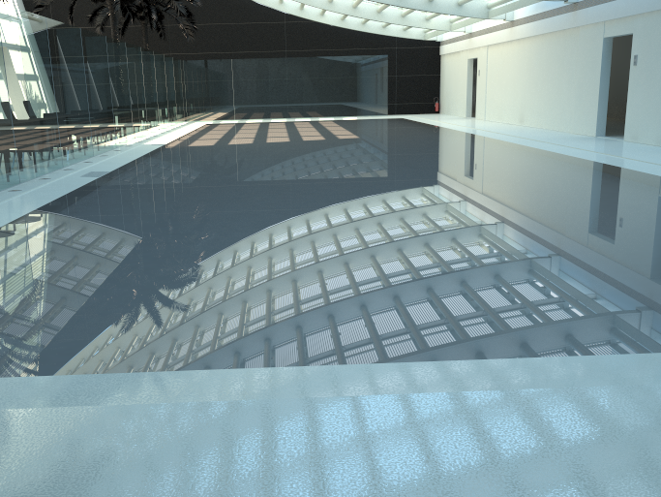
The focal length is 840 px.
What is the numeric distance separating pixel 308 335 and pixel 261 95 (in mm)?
35830

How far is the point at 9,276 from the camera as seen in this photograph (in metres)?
6.69

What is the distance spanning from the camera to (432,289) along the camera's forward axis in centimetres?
594

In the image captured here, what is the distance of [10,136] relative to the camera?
13142 millimetres

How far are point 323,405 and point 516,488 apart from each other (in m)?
1.06

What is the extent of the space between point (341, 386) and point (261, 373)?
0.47m

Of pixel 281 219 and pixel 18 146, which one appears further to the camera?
pixel 18 146

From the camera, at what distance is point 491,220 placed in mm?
8974

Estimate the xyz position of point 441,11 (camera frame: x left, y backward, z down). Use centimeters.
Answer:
(-355, -2851, -749)

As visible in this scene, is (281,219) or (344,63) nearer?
(281,219)

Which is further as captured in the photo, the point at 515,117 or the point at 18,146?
the point at 515,117

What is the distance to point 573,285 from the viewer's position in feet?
19.6

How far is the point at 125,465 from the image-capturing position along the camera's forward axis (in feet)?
9.96

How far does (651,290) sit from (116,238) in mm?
5020

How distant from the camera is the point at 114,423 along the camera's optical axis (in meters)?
3.44

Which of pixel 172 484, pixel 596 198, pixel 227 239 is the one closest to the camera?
pixel 172 484

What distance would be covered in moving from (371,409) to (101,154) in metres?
17.3

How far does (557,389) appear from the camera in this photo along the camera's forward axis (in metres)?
3.75

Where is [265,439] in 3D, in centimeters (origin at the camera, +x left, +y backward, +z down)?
(26, -326, 75)

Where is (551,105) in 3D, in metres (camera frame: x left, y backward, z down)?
(-6.26, -24.98, -4.00)

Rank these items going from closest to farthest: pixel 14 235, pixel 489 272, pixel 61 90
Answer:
pixel 489 272
pixel 14 235
pixel 61 90

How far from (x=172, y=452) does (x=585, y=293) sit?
351 cm

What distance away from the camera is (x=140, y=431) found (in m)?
3.36
